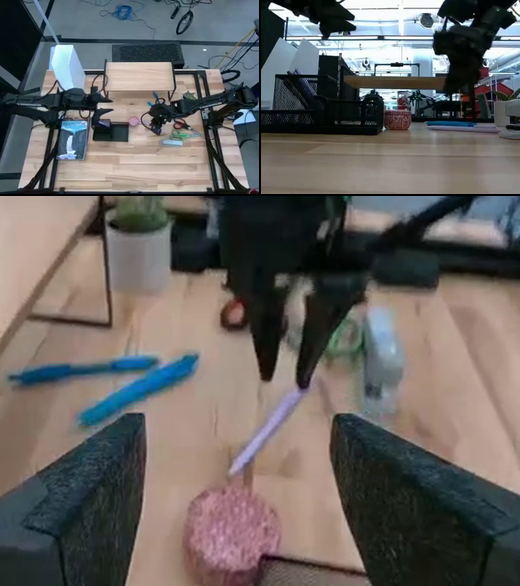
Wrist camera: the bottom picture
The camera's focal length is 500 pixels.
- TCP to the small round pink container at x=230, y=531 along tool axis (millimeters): 156
